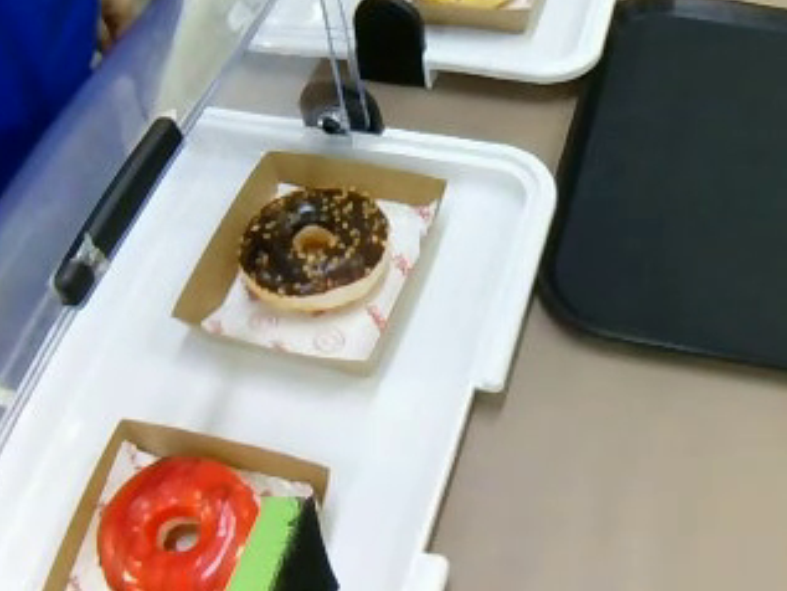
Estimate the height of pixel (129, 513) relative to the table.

Its height is 1.7 inches.

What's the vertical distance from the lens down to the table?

The camera is at 17.8 inches.

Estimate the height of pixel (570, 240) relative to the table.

It's 0.0 inches up.

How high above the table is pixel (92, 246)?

Its height is 8.1 inches.

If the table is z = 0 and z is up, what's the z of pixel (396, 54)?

It's 1.6 inches up.

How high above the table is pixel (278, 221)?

Its height is 1.3 inches.

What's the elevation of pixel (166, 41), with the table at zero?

It's 7.3 inches up.

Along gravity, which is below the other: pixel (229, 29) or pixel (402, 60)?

It's pixel (402, 60).

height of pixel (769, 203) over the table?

It's 0.0 inches up.

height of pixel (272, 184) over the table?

It's 1.1 inches up.

